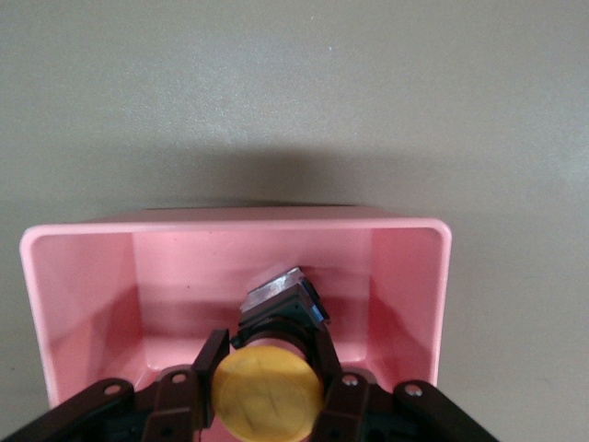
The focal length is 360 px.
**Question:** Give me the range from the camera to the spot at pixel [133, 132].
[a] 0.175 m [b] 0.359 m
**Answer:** a

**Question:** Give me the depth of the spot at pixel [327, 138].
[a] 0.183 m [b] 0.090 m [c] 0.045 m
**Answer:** a

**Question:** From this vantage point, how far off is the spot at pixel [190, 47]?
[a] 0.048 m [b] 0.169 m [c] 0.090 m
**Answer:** b

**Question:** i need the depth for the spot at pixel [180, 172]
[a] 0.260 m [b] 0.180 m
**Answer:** b

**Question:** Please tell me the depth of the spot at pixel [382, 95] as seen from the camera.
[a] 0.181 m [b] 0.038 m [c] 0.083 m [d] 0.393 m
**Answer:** a

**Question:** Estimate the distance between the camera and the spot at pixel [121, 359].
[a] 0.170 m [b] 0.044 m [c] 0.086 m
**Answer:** a

